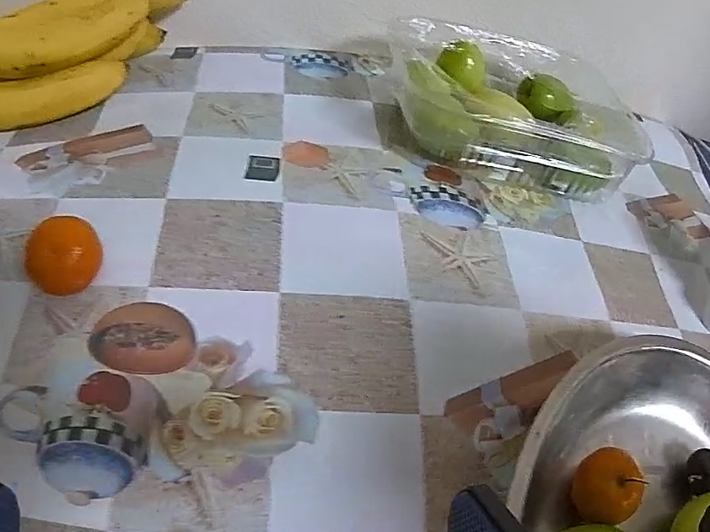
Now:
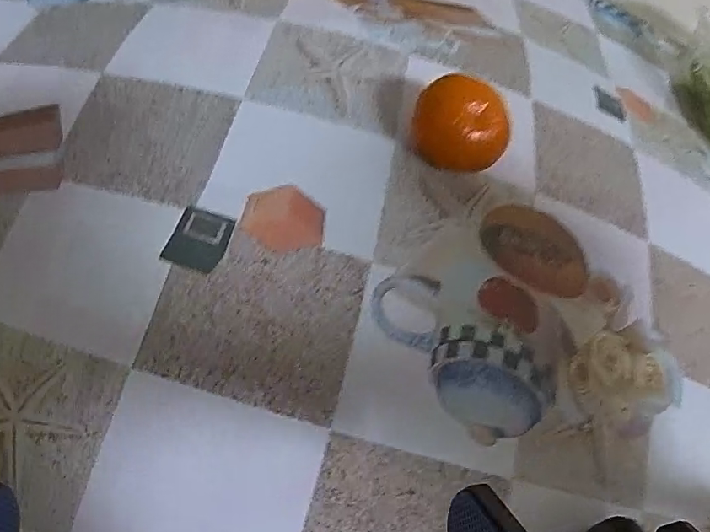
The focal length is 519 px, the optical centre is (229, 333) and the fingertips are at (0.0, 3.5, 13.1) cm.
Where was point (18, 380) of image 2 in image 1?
out of view
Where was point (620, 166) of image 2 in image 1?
[255, 229]
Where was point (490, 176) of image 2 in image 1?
[102, 288]
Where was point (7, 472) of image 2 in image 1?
out of view
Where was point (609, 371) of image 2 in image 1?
[210, 426]
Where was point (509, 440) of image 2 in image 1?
[102, 500]
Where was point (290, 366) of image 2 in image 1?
out of view
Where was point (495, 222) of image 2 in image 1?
[104, 325]
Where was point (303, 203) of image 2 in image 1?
out of view
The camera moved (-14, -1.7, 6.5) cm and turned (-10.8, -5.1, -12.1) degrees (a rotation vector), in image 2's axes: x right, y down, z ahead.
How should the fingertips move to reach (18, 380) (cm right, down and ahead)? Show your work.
Same point in image 1: out of view, so can't triangulate
Depth ≈ 16.5 cm
Right of the camera ≈ -7.2 cm
Down from the camera ≈ 1.6 cm
Offset = (right, down, depth) - fingertips = (-7.2, 1.6, 16.5) - (0.0, 3.5, 13.1) = (-7.2, -1.9, 3.4) cm
Would closing now pinch that exact spot? no
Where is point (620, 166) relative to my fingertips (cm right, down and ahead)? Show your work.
Same point in image 1: (255, 229)
Lens distortion: too large to triangulate
Depth ≈ 19.7 cm
Right of the camera ≈ 19.7 cm
Down from the camera ≈ -8.4 cm
Offset = (right, down, depth) - fingertips = (19.7, -8.4, 19.7) - (0.0, 3.5, 13.1) = (19.7, -11.9, 6.6) cm
Would closing now pinch that exact spot? no
